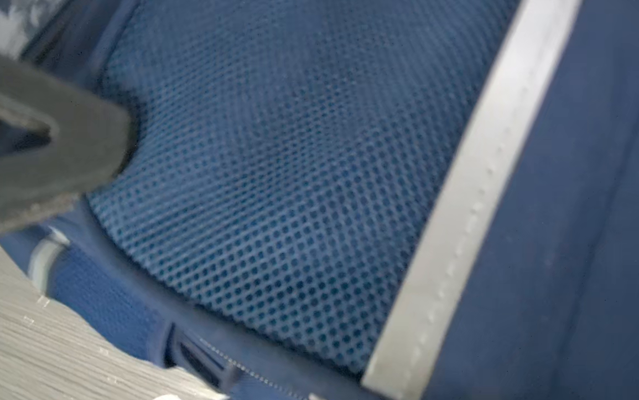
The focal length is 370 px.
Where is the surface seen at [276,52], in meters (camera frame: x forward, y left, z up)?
(0.094, 0.011, 0.035)

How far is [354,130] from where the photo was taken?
0.08 meters

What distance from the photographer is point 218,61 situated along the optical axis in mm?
98

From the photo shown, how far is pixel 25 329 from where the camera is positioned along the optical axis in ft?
0.91

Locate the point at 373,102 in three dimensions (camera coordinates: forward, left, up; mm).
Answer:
(81, -12, 20)

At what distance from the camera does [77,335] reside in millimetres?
263

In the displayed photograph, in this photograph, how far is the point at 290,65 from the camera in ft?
0.30

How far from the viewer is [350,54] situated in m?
0.09

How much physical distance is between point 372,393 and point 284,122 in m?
0.06

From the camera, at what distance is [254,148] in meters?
0.09

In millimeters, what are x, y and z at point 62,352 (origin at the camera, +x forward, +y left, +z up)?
(266, 164, -91)

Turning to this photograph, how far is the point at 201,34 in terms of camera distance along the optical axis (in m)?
0.10

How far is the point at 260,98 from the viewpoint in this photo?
0.300 feet

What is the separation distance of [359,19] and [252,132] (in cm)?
3.7
